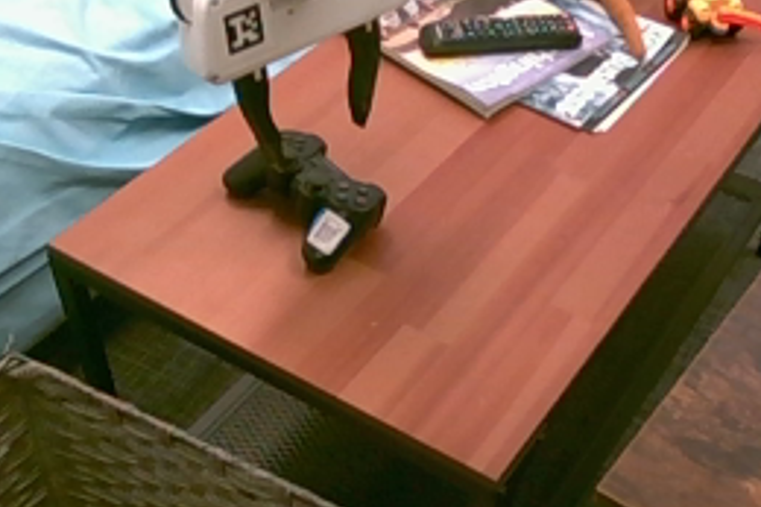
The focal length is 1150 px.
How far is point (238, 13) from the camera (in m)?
0.822
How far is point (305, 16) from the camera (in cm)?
86.3
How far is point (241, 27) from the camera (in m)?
0.827
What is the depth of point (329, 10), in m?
0.875
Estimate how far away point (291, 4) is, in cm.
84.8
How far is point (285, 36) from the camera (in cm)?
85.8
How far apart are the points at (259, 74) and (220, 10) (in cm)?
6.9
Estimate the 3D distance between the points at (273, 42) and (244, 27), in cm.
3.0
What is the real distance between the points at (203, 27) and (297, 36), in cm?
8.2
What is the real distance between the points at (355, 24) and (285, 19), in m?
0.075
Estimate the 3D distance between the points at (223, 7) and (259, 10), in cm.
3.2
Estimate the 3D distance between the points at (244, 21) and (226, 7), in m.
0.020
